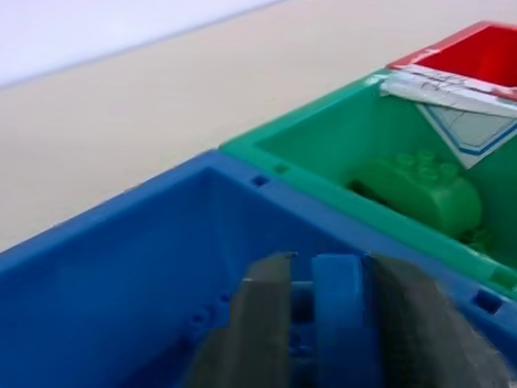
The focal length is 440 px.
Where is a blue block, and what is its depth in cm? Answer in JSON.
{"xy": [339, 327], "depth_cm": 8.1}
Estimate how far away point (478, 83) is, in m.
0.236
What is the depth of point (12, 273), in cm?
14.0
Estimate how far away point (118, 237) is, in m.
0.161
